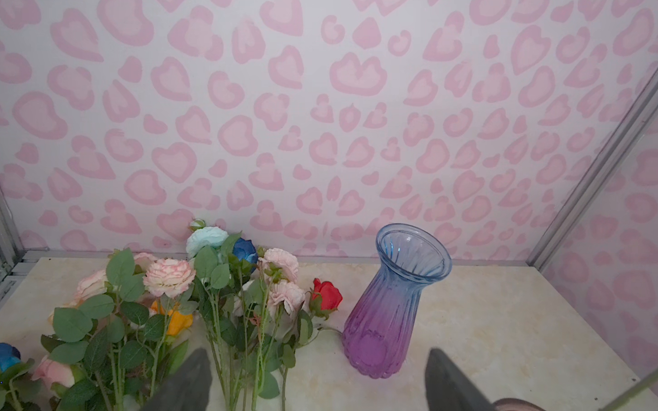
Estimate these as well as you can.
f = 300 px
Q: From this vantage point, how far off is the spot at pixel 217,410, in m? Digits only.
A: 0.418
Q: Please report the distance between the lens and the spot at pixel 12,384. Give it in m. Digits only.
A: 0.335
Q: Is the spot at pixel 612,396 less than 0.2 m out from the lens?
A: nope
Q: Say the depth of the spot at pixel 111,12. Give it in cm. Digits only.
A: 39.9
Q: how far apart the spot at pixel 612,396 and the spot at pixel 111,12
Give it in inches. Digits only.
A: 38.8
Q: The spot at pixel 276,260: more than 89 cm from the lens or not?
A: nope
